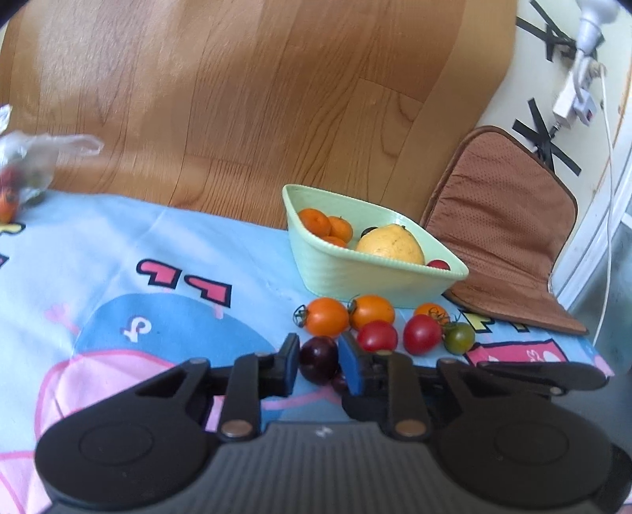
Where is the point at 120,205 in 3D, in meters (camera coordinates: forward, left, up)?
(0.254, 0.217, 0.071)

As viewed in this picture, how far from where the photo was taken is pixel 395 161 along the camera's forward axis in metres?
0.359

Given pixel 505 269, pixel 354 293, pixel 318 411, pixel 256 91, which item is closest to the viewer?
pixel 318 411

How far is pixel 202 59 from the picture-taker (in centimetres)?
24.2

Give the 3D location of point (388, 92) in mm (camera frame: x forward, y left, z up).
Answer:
(292, -76, 209)

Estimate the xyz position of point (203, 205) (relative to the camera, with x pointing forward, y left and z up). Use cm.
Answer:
(31.8, 14.0, 7.7)

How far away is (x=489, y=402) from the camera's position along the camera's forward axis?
0.203ft

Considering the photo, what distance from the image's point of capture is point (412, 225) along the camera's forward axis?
13.95 inches

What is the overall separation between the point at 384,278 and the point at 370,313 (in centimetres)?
3.4

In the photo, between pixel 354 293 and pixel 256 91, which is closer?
pixel 354 293

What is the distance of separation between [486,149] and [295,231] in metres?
0.309

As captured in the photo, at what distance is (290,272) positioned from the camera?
258 mm

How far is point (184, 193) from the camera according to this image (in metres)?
0.314

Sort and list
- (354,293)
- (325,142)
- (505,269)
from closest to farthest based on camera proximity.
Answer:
(354,293), (325,142), (505,269)

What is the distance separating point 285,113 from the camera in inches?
11.84

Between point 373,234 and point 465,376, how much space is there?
0.593ft

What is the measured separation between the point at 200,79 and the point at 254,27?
0.084 metres

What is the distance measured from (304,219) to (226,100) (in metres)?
0.168

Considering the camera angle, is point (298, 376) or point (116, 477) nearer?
point (116, 477)

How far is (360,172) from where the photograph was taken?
0.362 m

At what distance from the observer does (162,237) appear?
0.771ft

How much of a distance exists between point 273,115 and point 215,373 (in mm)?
298

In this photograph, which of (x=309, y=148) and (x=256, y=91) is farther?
(x=309, y=148)
